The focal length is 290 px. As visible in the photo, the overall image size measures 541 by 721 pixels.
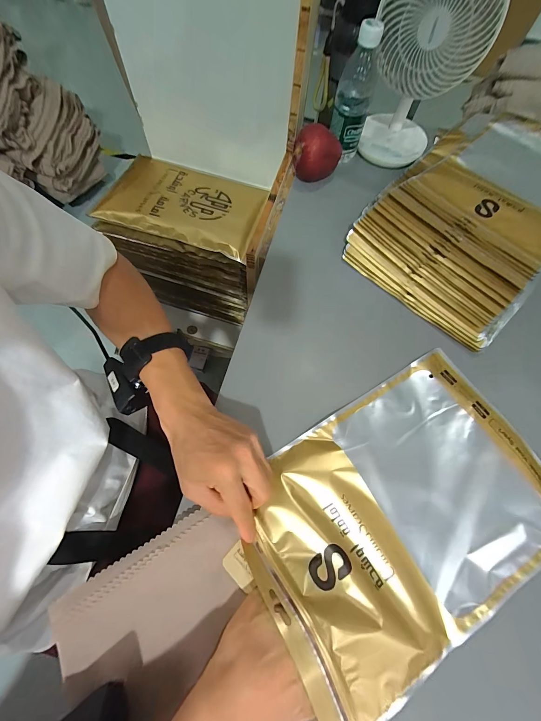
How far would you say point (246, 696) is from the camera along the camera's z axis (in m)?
0.21

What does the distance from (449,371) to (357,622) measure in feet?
1.01

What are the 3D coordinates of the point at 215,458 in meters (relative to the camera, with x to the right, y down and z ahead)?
(-0.050, 0.090, 0.261)

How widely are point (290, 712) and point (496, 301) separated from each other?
49.7 cm

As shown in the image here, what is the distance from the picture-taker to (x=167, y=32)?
40.0cm

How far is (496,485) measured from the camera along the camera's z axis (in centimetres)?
32.9

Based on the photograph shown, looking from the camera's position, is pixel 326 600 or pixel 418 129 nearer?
pixel 326 600

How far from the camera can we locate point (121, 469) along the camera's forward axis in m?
0.39

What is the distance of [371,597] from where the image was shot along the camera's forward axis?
0.28m

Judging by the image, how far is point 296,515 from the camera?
0.31 m

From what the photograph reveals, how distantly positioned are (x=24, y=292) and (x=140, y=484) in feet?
0.91

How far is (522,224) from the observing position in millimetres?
458

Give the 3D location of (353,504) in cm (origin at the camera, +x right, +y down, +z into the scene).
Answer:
(9.0, 15.7, 31.1)

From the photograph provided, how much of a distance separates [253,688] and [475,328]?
1.505 feet

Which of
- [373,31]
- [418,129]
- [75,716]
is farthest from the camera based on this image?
[418,129]

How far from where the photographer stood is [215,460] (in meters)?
0.26

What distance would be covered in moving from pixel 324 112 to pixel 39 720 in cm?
156.1

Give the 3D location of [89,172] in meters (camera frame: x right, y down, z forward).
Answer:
(-0.858, -0.891, 1.353)

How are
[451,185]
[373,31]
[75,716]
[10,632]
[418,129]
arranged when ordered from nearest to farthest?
[75,716] < [10,632] < [373,31] < [451,185] < [418,129]

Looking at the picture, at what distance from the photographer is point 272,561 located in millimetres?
286

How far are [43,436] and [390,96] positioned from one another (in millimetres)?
727
